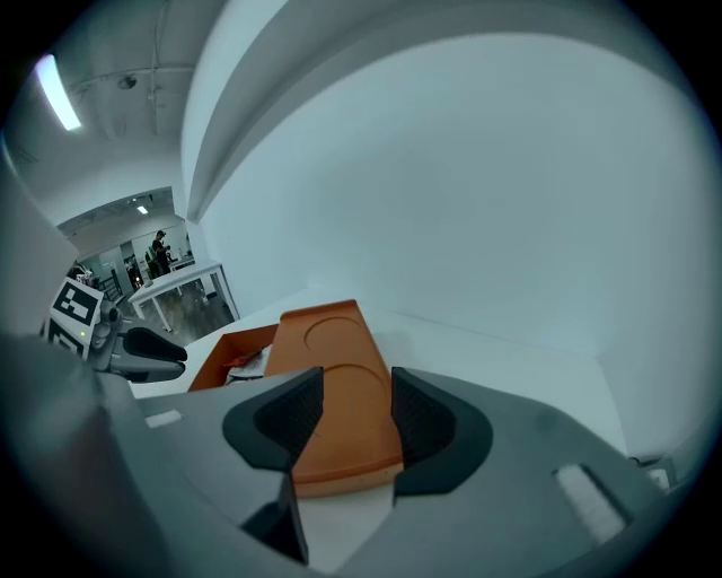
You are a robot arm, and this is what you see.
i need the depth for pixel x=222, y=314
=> That's 196.7 centimetres.
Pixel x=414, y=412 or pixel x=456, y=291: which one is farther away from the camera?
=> pixel x=456, y=291
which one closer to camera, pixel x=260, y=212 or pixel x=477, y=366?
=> Looks like pixel x=477, y=366.
